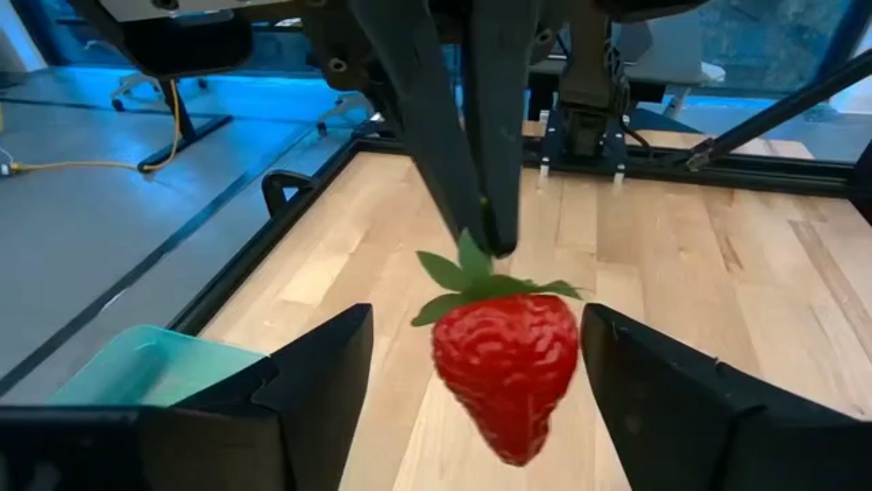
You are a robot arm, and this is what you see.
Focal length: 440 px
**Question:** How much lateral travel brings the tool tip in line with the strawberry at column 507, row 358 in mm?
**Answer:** Looks like 4 millimeters to the right.

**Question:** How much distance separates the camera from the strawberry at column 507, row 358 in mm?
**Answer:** The camera is 91 millimeters from the strawberry at column 507, row 358.

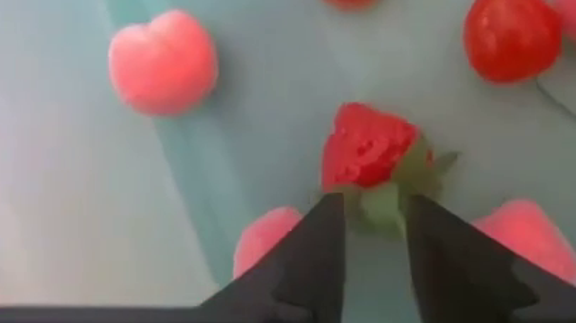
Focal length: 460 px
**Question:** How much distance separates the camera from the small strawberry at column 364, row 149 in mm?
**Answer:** The camera is 118 millimeters from the small strawberry at column 364, row 149.

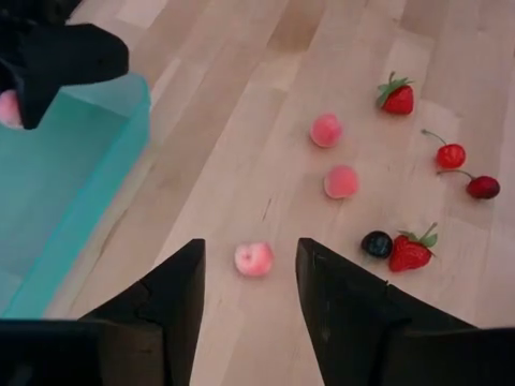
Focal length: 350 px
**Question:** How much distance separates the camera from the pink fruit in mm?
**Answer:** The camera is 294 millimeters from the pink fruit.

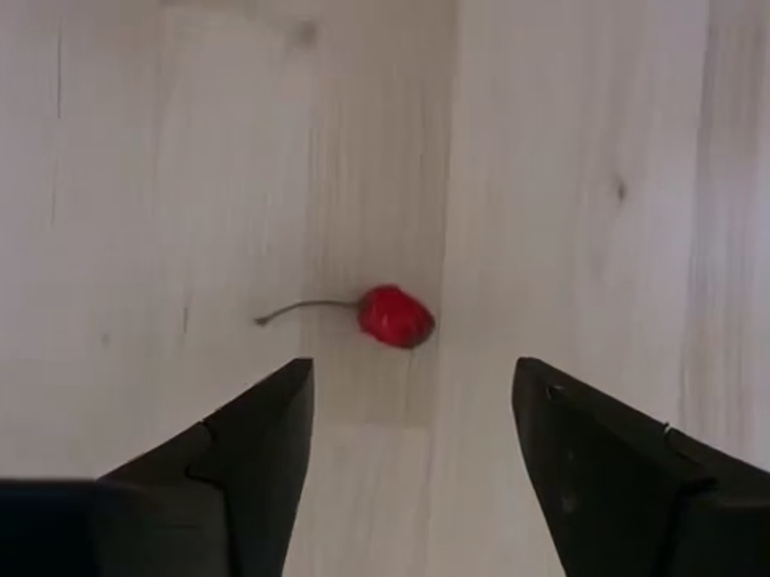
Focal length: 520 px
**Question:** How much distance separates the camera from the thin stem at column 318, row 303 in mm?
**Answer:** The camera is 175 millimeters from the thin stem at column 318, row 303.

